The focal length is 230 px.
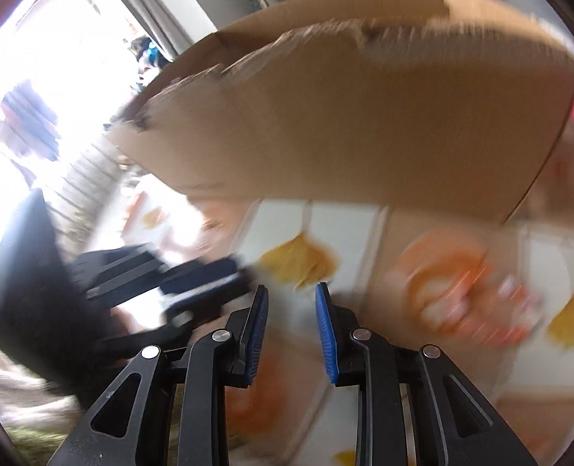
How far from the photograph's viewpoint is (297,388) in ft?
0.400

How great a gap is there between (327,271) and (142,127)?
168 mm

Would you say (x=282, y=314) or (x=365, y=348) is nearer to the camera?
(x=365, y=348)

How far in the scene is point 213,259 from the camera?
19.6cm

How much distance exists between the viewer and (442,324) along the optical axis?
0.341ft

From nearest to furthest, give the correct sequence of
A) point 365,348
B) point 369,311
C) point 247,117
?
point 365,348, point 247,117, point 369,311

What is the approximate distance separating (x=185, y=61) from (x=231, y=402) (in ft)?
1.158

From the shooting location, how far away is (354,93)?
73mm

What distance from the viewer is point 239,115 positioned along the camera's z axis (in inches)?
3.97

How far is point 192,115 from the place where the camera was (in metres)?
0.111

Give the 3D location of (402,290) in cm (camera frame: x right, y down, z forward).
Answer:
(6.9, 3.5, 12.4)

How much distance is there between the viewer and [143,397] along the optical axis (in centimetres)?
4.4

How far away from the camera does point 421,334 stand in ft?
0.352

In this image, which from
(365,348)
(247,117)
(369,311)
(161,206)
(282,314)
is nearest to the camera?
(365,348)

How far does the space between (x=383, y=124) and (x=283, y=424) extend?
7.01 inches

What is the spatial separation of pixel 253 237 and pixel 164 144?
0.105m

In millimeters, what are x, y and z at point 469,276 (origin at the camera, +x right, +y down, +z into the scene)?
(112, 26, 107)

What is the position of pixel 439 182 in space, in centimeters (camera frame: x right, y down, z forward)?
(7.9, -2.7, 9.9)

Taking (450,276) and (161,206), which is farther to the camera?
(161,206)

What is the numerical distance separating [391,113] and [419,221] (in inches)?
3.42

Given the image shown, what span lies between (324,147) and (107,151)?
2652 millimetres

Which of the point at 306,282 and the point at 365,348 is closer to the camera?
the point at 365,348

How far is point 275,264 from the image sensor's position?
0.551ft
